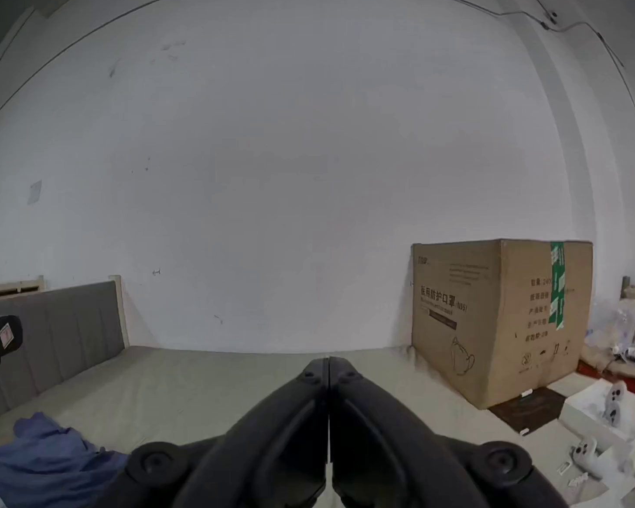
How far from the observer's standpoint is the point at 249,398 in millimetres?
685

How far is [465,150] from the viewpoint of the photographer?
1.115 metres

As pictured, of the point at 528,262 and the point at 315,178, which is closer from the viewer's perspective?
the point at 528,262

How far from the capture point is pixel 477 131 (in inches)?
43.75

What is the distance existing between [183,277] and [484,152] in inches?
68.10

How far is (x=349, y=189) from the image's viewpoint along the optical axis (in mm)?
1107

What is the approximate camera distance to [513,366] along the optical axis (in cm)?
51.2

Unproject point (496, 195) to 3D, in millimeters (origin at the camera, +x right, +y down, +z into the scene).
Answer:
(1000, -337, 1124)

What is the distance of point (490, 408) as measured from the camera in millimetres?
504

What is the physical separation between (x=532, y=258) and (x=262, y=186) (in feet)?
3.515

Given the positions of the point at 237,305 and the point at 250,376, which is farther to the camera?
the point at 237,305

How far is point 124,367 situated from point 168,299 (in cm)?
40.2

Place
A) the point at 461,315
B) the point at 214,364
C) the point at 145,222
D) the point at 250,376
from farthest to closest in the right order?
the point at 145,222 → the point at 214,364 → the point at 250,376 → the point at 461,315

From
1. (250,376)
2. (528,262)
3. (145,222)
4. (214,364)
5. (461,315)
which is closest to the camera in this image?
(528,262)

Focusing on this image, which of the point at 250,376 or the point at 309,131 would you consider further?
the point at 309,131

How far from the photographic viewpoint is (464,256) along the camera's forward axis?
0.692 metres

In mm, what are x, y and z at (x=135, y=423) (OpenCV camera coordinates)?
(-517, 467, 461)

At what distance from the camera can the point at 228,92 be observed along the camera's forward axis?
1083 mm

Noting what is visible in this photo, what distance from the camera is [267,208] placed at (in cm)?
109.4

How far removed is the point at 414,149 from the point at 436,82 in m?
0.516

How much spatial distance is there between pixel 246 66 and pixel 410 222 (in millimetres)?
1220

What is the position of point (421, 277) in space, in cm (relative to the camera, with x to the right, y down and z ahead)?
(45.7, 10.0, 101.8)

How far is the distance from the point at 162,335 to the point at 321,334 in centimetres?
81.8
